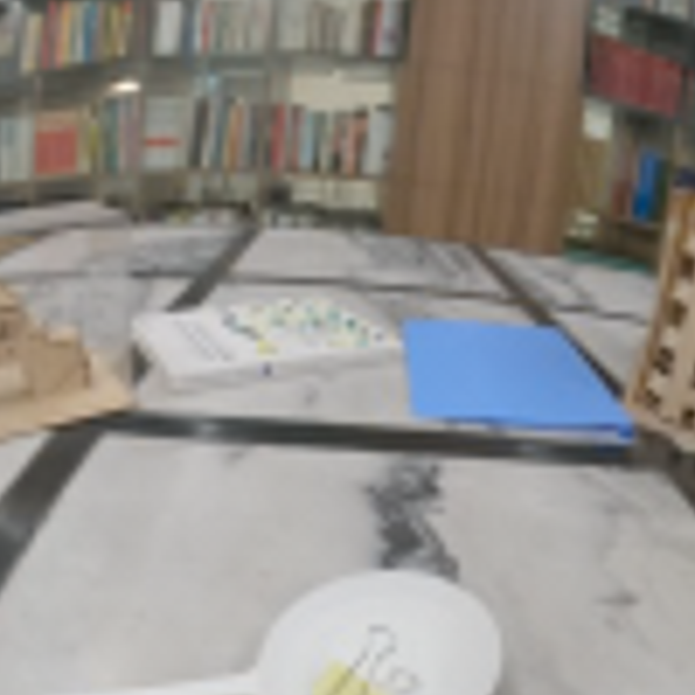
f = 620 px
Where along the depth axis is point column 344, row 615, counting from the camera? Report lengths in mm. Somewhere near 290mm.
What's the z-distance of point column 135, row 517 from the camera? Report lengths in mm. 396mm, roughly.
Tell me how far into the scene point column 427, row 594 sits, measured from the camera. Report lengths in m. The depth is 0.294m.
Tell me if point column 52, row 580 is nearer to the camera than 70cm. Yes.
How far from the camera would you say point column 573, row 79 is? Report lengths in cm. Approximately 207.7cm.
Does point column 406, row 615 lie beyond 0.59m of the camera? No.
